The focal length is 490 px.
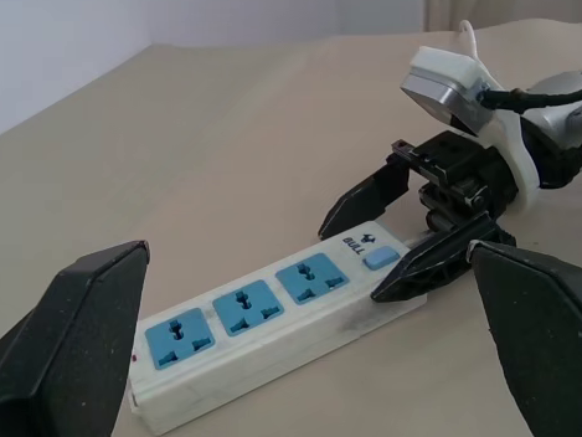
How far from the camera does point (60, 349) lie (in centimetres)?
6.1

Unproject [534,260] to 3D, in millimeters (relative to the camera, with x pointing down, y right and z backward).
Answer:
(7, 41, -84)

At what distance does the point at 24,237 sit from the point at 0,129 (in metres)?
0.333

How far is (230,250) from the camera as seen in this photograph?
14.59 inches

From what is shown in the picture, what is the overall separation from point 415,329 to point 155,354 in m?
0.146

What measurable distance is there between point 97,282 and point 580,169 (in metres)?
0.302

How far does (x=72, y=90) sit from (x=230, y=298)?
664 millimetres

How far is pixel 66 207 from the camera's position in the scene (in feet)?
1.544

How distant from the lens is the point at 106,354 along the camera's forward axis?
7.6cm

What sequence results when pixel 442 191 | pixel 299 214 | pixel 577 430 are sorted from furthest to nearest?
1. pixel 299 214
2. pixel 442 191
3. pixel 577 430

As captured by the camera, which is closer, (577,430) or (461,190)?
(577,430)

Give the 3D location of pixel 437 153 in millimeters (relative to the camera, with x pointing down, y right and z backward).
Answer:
(-41, 91, -311)

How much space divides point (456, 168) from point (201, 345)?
177 millimetres

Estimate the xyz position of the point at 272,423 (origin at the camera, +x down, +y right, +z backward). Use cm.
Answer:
(10.4, -0.9, -24.6)

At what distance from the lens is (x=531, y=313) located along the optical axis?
0.083m

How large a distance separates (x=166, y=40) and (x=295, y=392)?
2.925ft

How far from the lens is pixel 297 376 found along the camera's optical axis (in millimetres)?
268

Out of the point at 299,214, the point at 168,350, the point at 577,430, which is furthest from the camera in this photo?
the point at 299,214

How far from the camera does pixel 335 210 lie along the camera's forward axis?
0.339 meters

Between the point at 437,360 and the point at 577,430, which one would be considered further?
the point at 437,360

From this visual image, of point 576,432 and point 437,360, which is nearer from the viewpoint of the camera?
point 576,432

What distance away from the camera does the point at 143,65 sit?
866 millimetres

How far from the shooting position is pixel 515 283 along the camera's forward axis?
0.088m
